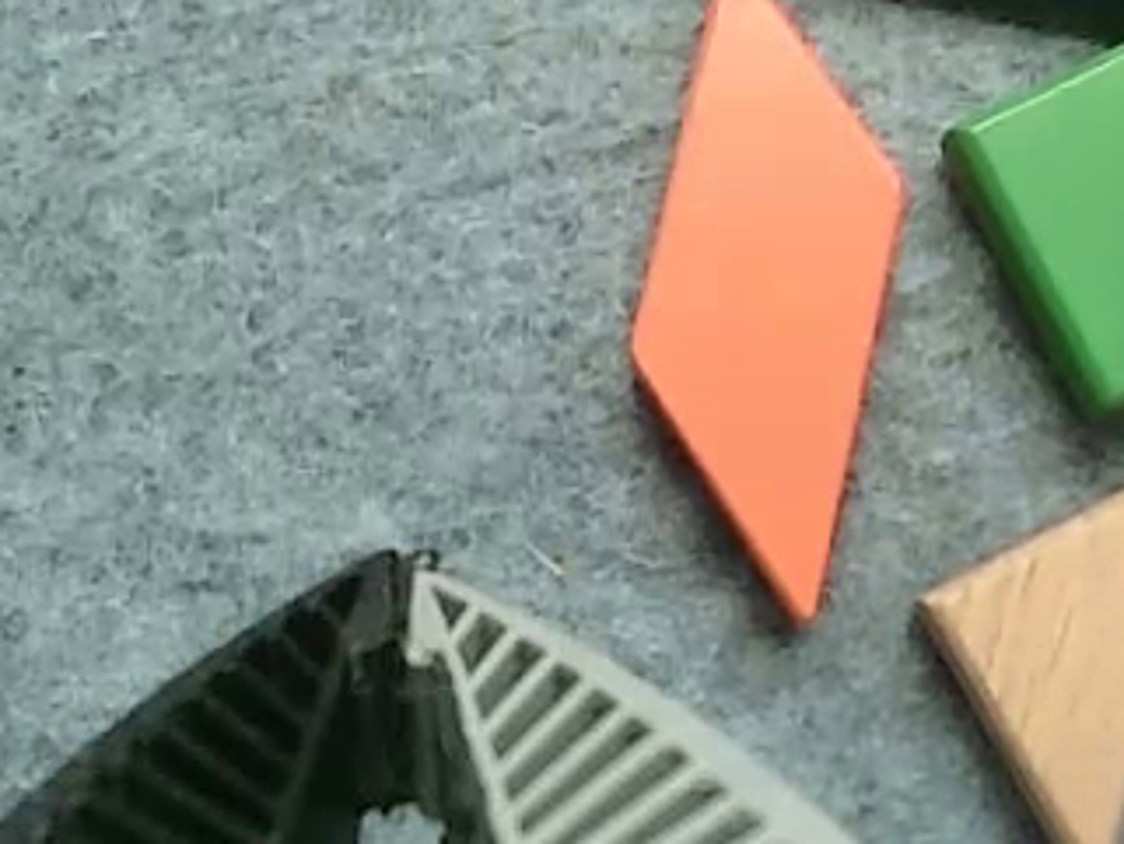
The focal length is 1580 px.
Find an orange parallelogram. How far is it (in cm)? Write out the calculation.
Position in the image: (772, 313)
Edge pixels: (648, 262), (884, 313)
Size in pixels = √((884 − 648)² + (313 − 262)²) = 241 px
True size ≈ 2.6 cm
Depth = focal length × true size ÷ size in pixels = 1580 × 2.6 ÷ 241 = 17.0 cm
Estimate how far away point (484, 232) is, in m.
0.184
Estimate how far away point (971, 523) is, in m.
0.175
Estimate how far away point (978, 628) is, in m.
0.165
